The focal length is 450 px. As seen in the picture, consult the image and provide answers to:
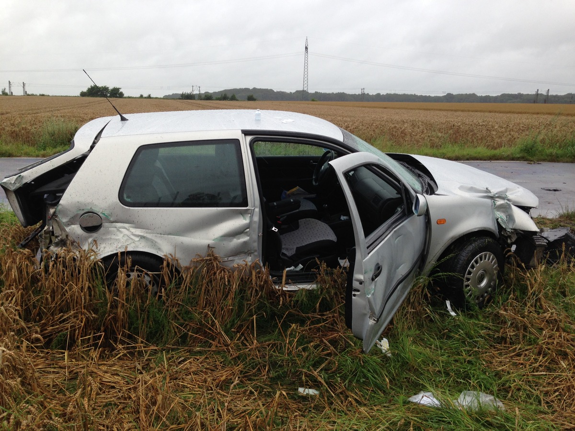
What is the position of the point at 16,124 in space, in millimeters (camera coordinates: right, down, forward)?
(-9344, -3148, 15664)

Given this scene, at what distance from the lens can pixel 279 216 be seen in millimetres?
4004

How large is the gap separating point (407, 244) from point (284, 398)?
1.40m

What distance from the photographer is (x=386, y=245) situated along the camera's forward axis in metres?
2.98

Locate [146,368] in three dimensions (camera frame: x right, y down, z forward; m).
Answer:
(-0.94, 1.02, 3.04)

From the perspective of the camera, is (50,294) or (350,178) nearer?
(50,294)

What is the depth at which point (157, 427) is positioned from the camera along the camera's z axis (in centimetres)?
238

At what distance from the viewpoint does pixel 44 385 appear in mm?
2625

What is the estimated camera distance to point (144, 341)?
3258mm

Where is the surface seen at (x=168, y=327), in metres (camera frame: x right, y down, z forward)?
(-0.88, 0.83, 3.35)

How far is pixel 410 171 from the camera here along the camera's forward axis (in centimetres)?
438

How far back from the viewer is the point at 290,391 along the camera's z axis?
292 centimetres

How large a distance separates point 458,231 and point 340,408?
1799 mm

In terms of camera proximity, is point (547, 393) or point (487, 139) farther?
point (487, 139)

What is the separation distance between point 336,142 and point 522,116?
4359 cm

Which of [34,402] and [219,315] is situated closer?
[34,402]

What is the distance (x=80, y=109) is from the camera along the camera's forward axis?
3303 cm

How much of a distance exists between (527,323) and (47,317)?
141 inches

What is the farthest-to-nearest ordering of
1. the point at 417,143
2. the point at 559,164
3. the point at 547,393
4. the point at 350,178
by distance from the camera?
1. the point at 417,143
2. the point at 559,164
3. the point at 350,178
4. the point at 547,393

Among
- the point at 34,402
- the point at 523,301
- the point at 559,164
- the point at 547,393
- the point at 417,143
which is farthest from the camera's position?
the point at 417,143

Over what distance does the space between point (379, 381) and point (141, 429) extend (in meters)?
1.49

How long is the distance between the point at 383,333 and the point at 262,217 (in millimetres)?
1258

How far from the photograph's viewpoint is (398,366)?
307 centimetres
